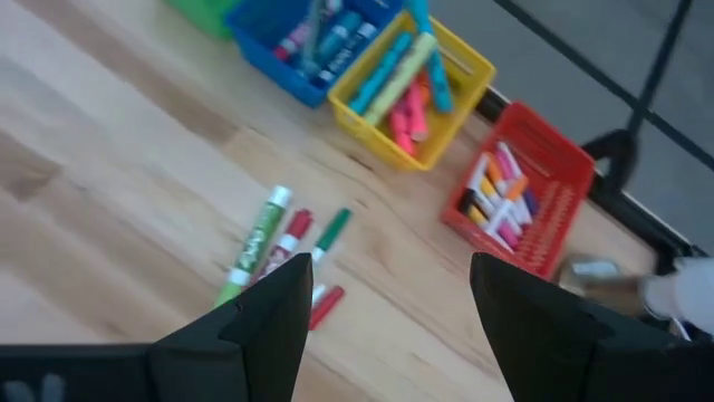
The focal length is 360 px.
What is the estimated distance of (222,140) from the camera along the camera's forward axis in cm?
34.5

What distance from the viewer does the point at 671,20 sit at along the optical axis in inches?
78.75

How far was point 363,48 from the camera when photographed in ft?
1.285

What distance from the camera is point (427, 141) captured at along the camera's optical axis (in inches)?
14.96

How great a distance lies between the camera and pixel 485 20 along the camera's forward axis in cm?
166.6

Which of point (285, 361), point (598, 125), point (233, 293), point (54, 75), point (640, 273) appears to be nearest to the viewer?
point (285, 361)

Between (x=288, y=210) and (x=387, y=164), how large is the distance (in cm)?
11.2

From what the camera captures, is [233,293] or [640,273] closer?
[233,293]

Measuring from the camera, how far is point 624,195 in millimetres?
422

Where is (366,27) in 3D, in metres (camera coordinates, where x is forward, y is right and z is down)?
(0.399, 0.009, -0.194)

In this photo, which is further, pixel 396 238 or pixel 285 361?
pixel 396 238

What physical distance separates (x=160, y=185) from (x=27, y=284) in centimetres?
11.9

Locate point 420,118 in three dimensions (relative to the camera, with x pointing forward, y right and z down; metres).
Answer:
(0.362, 0.061, -0.084)

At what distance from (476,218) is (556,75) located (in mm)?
1649

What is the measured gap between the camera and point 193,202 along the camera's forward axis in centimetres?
32.3

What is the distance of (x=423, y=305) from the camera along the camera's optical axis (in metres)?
0.350

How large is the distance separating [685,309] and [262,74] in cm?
43.0

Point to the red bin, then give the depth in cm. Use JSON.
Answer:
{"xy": [514, 191], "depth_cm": 38.4}
